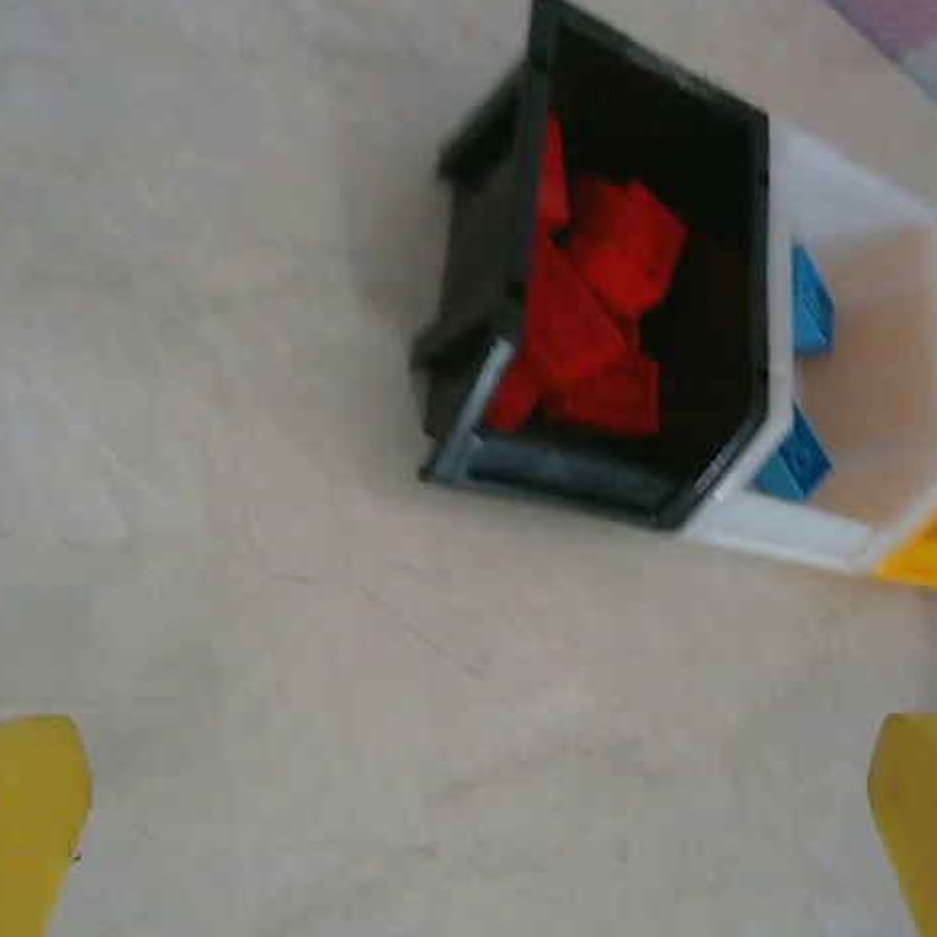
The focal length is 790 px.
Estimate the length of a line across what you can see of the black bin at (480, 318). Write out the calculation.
Actual size ≈ 17.9 cm
Opposite edges: (582, 506), (647, 51)
Apparent size = √((647 − 582)² + (506 − 51)²) = 460 px
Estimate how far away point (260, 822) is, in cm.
26.2
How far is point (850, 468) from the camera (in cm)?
38.9
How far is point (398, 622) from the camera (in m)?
0.298
